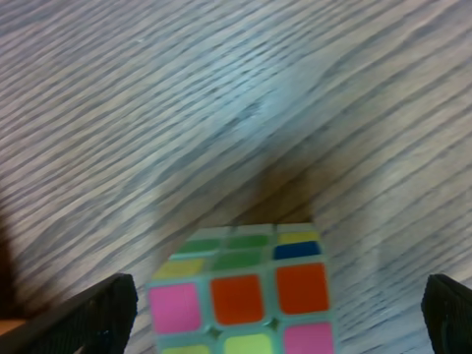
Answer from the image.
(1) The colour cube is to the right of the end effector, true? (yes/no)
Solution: no
